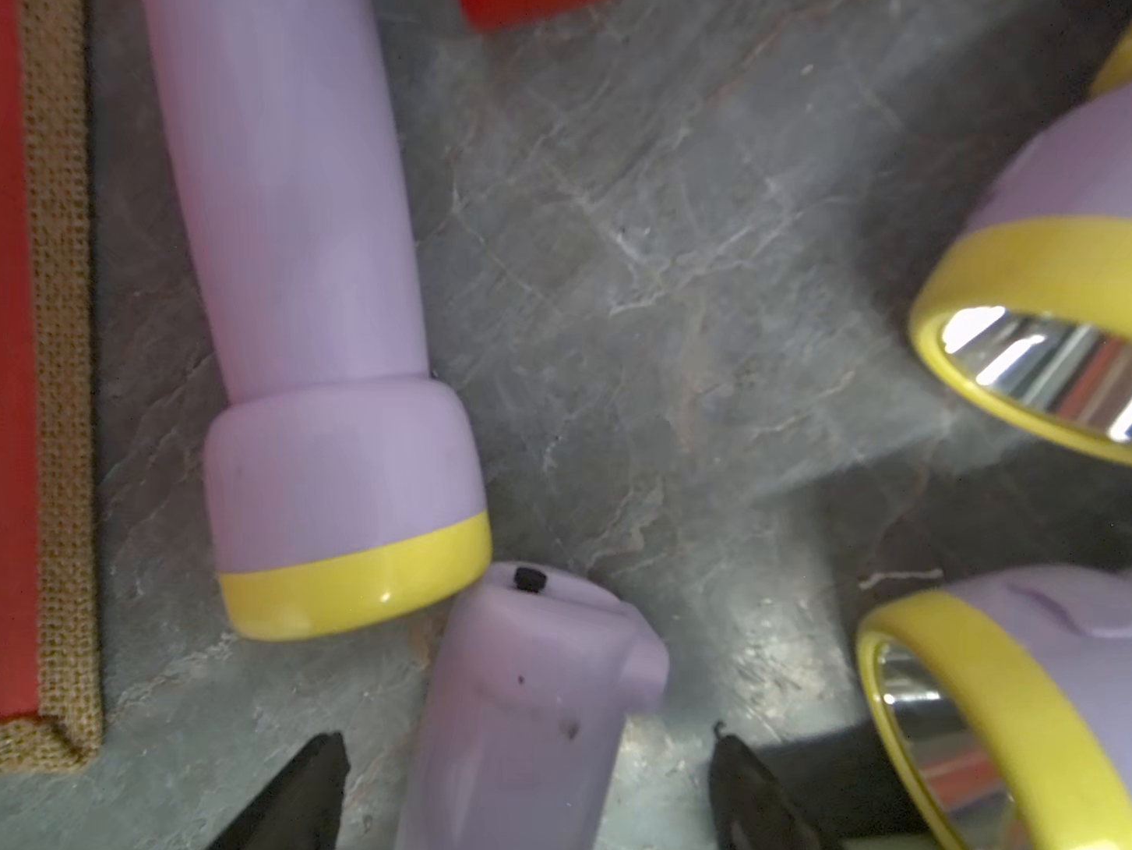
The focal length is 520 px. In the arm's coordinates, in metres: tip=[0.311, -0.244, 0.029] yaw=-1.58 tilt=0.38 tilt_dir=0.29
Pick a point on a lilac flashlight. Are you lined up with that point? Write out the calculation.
Lilac flashlight: pixel (513, 752)
Spot straight below the gripper: (527, 752)
Offset right in the image ≈ -0.001 m
Offset up in the image ≈ 0.007 m
Image right, in the arm's axes = (cos(yaw), sin(yaw)) = (cos(-1.58), sin(-1.58)) = (-0.009, -1.000)
Image up, in the arm's axes = (-sin(yaw), cos(yaw)) = (1.000, -0.009)
Move = offset right × image right + offset up × image up = -0.001 × (-0.009, -1.000) + 0.007 × (1.000, -0.009) = (0.007, 0.001) m
New position = tip + move = (0.311, -0.244) + (0.007, 0.001) = (0.318, -0.243) m
Distance to move = √(0.007² + 0.001²) = 0.007 m
Lined up (within 0.02 m)? 0.007 < 0.02, so yes
